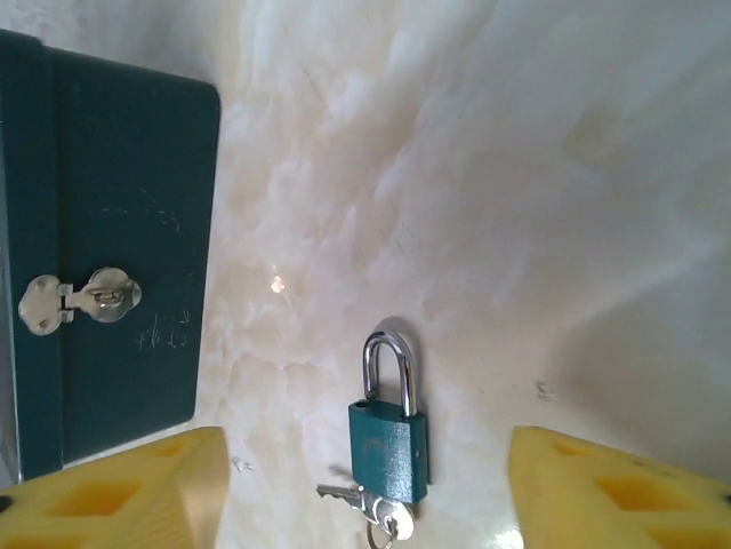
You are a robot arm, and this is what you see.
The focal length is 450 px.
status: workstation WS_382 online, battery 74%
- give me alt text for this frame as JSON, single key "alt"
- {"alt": "An open green padlock with keys on a marbled surface, near a dark green box with a metal latch, with yellow gripper fingers at the bottom corners."}
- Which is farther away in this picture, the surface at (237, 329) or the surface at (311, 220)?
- The surface at (237, 329).
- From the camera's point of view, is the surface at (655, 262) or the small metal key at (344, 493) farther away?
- The small metal key at (344, 493).
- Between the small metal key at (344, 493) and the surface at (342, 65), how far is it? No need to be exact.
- 14 cm.
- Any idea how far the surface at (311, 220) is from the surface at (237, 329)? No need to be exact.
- 7 cm.
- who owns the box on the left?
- Can't tell from the photo.
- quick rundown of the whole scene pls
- A green padlock with its shackle up and keys at its base lies on a pale marbled surface. A dark green box with a silvery latch is at the left edge. Two yellow gripper fingers show at the bottom corners.
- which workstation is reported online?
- The workstation reported online is WS_382.
